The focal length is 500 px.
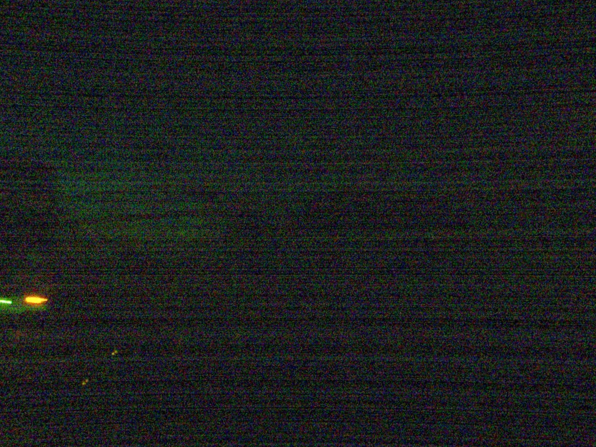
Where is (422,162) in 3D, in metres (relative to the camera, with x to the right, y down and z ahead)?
(3.15, -1.46, 13.03)

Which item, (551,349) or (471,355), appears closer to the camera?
(471,355)

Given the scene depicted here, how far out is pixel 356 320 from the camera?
12.6m

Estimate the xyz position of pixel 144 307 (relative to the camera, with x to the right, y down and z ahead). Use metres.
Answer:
(-5.02, 2.63, 15.98)

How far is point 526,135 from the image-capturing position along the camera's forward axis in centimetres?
1208

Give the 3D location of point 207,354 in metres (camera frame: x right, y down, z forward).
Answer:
(-1.51, 2.11, 8.20)

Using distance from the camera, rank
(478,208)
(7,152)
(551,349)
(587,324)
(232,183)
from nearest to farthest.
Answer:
(551,349) < (7,152) < (587,324) < (478,208) < (232,183)

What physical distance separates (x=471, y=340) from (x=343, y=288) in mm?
3603

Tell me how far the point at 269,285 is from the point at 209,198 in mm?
4041

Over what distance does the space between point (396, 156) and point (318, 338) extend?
5390mm

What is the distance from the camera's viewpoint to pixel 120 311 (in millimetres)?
15558

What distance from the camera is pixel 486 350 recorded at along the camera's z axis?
28.8 feet

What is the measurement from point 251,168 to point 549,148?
8.06 metres

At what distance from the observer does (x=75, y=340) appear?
964 cm

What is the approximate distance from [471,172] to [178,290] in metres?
8.86

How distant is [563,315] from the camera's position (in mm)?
11181

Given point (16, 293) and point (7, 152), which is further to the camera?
point (16, 293)

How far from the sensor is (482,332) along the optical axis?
10.6 m

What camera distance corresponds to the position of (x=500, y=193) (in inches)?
477

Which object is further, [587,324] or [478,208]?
[478,208]

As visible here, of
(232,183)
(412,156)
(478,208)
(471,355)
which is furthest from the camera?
(232,183)

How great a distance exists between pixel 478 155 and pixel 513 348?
504 centimetres

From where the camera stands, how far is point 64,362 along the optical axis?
7349 millimetres
